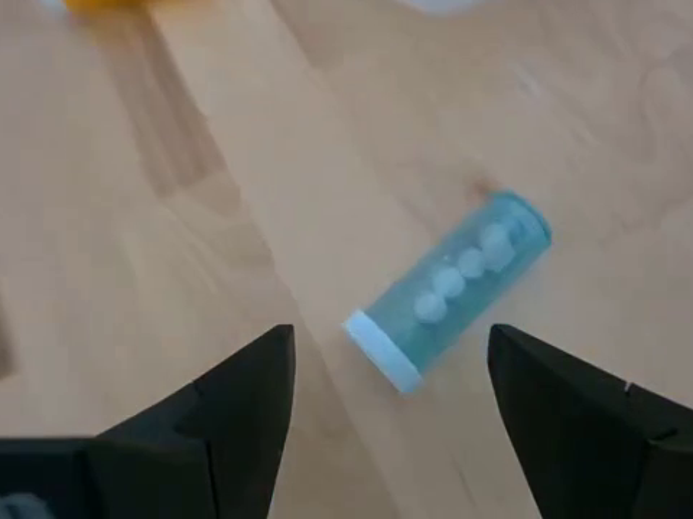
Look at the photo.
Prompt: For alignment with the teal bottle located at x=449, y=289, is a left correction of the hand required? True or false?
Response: false

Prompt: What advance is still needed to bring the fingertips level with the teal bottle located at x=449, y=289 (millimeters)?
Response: 21 millimetres

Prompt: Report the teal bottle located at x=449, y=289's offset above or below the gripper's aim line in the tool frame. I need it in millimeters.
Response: up 4 millimetres

